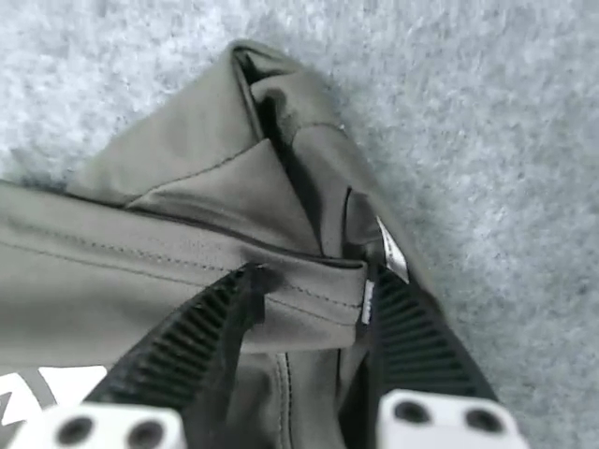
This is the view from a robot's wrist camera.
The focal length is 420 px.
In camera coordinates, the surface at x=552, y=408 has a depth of 15.0 cm.
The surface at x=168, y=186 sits 12.1 cm from the camera.
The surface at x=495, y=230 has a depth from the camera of 12.9 cm.
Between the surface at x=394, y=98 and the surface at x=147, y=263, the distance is 8.7 cm.
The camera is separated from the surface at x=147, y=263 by 12.9 cm.
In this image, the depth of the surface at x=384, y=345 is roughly 9.6 cm.
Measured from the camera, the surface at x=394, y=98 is 11.8 cm away.
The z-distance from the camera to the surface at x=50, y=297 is 13.3 cm.
